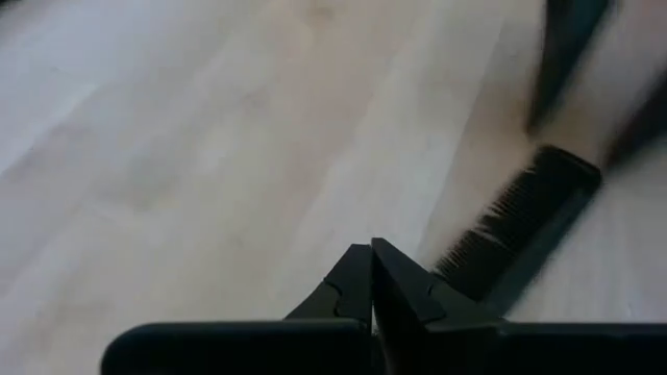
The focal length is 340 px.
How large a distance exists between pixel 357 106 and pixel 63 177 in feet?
0.464

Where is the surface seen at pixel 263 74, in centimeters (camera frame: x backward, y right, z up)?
(-17.7, -3.9, 6.1)

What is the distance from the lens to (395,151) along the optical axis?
0.150 m

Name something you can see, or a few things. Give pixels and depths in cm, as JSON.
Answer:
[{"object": "black comb", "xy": [517, 225], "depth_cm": 12.8}]

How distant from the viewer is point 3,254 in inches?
5.45

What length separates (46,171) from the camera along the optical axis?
0.157 m

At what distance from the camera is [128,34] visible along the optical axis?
0.658 feet

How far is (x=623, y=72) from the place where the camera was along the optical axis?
16.2 centimetres

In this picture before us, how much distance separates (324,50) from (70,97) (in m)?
0.139

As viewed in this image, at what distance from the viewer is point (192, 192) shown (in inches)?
5.77

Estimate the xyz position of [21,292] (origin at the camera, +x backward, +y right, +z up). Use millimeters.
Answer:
(-130, -123, -39)

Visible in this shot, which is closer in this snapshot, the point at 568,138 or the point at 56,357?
the point at 56,357

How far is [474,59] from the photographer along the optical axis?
0.173 metres

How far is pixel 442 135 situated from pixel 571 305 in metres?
0.081

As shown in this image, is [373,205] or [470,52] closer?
[373,205]

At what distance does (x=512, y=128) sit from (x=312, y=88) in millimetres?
96

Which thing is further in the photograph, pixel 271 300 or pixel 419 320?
pixel 271 300

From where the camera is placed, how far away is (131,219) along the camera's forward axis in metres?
0.142
